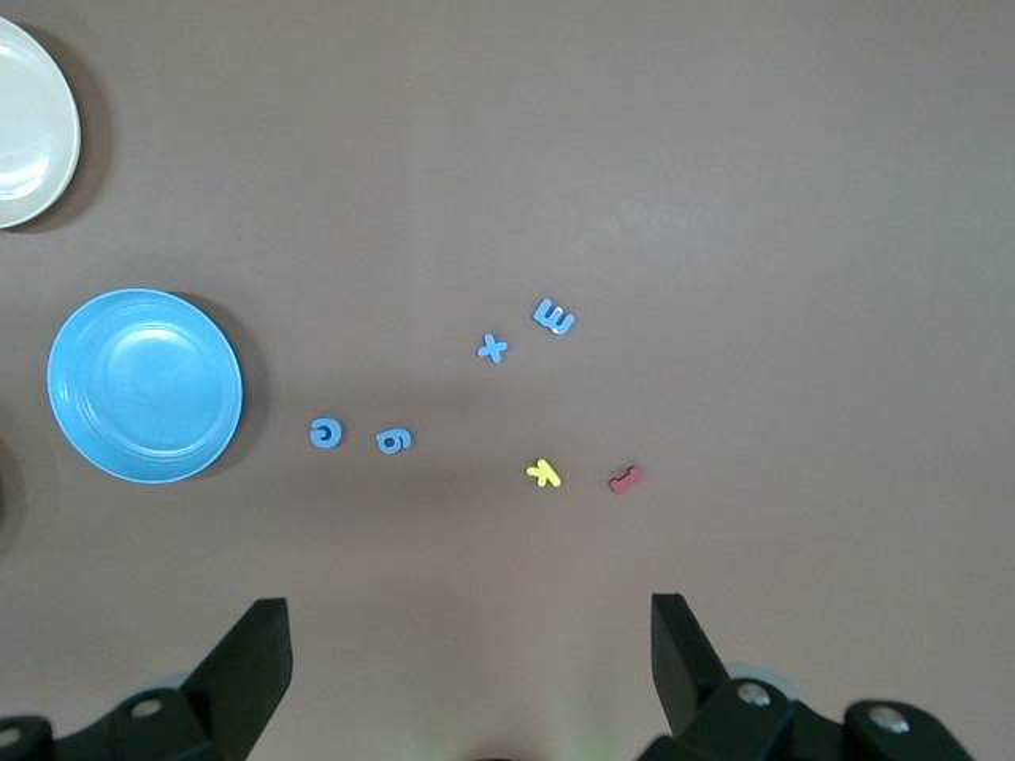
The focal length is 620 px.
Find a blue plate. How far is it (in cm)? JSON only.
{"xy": [146, 387], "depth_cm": 62.7}
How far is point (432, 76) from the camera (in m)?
0.581
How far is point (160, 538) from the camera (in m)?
0.660
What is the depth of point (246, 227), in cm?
60.8
